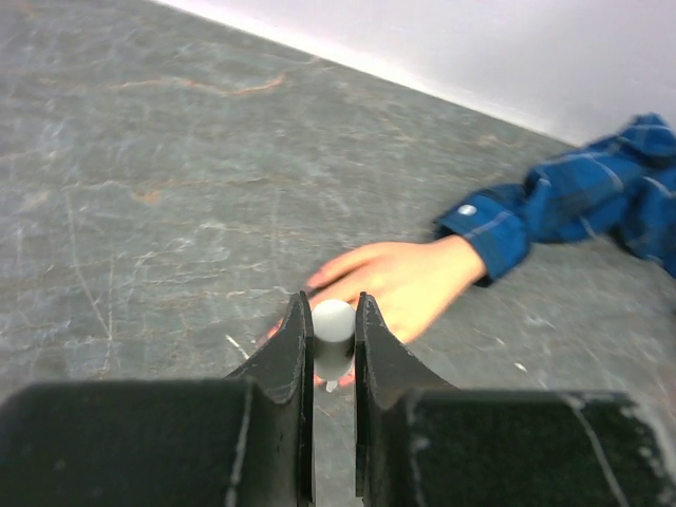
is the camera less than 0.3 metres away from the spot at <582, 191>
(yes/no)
No.
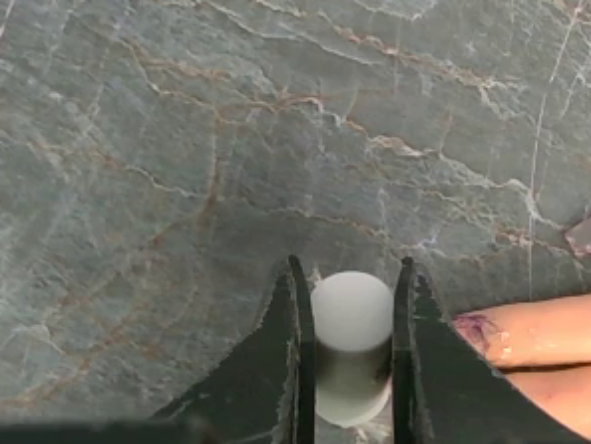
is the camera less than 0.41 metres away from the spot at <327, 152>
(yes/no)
Yes.
